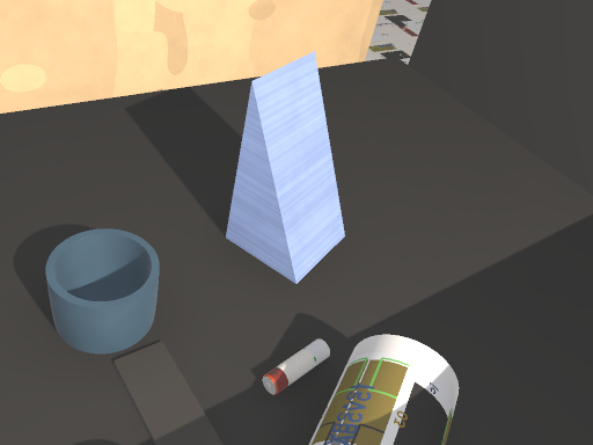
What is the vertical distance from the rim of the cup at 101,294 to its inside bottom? approx. 4 cm
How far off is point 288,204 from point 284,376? approx. 13 cm
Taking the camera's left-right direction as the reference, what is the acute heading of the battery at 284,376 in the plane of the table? approx. 43°
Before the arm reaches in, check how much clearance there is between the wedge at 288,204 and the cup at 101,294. approx. 8 cm
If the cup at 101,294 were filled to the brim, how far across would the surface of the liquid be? approx. 6 cm
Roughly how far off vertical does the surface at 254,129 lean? approx. 0°
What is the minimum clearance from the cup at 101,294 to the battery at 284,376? approx. 8 cm
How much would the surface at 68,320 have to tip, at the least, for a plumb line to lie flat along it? approx. 1°
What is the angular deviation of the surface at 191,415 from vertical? approx. 90°
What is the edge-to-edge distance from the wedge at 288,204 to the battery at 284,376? approx. 6 cm
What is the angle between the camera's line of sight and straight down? approx. 49°
